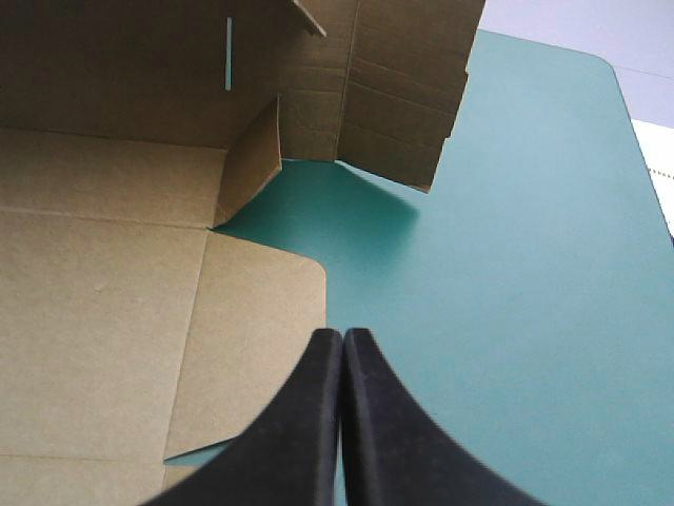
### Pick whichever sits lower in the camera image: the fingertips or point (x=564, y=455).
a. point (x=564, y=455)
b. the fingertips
a. point (x=564, y=455)

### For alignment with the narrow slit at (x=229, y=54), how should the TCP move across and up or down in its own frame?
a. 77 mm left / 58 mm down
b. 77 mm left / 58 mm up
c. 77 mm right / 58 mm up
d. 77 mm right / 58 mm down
b. 77 mm left / 58 mm up

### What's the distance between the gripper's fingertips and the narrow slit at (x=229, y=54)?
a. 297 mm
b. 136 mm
a. 297 mm

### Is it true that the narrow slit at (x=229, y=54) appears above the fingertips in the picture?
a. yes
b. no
a. yes

